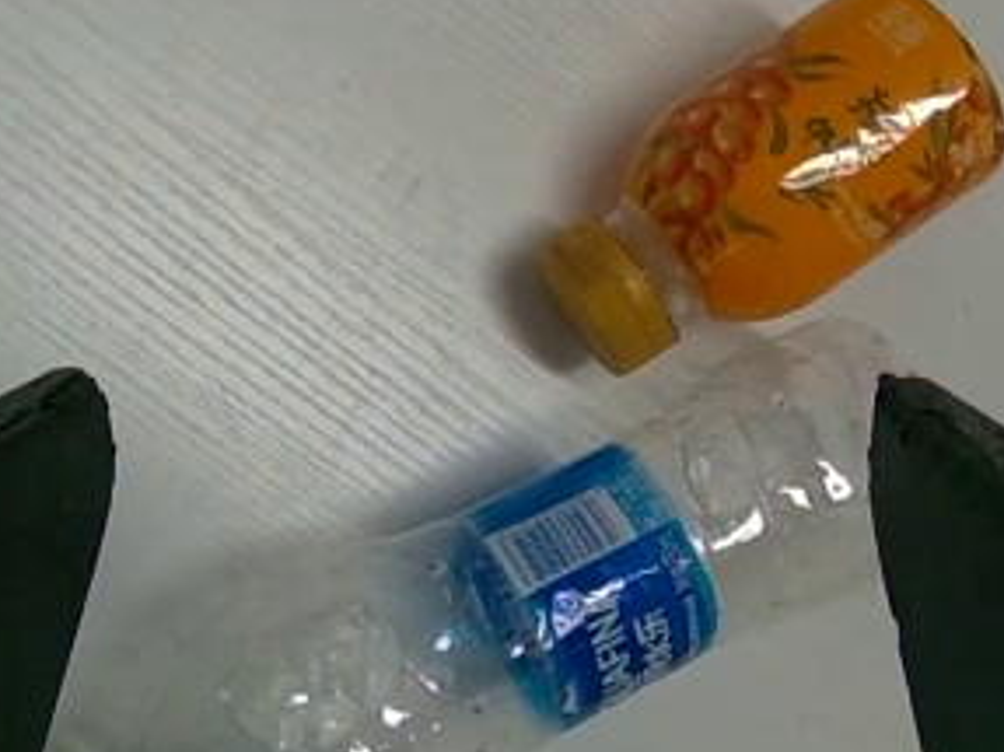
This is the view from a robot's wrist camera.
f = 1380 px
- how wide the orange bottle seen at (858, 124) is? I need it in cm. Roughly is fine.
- 6 centimeters
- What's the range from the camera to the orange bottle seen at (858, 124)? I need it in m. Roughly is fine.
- 0.33 meters
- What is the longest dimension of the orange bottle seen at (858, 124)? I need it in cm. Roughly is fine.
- 12 centimeters
